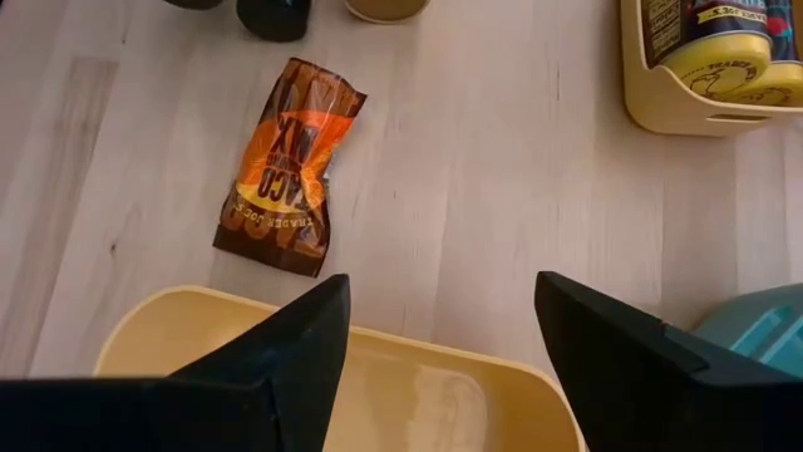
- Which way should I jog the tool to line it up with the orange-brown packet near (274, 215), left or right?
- Left
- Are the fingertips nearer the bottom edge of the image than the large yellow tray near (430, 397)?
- No
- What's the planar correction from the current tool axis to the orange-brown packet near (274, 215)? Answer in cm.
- Left 8.7 cm, down 2.4 cm
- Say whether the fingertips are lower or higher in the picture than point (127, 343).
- Higher
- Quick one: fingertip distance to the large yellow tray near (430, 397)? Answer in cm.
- 15.7 cm
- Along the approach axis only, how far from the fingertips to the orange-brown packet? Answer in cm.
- 13.5 cm
